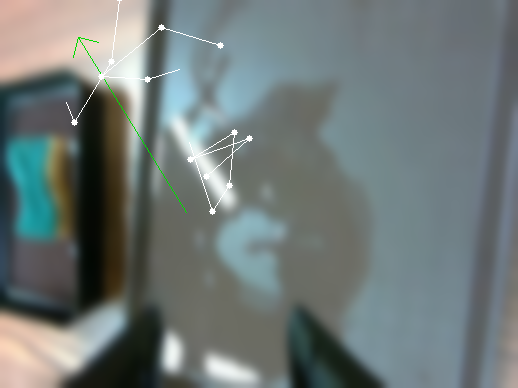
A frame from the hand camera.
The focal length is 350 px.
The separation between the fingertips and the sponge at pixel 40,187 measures thirty-six centimetres.
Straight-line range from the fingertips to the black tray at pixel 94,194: thirty-one centimetres.
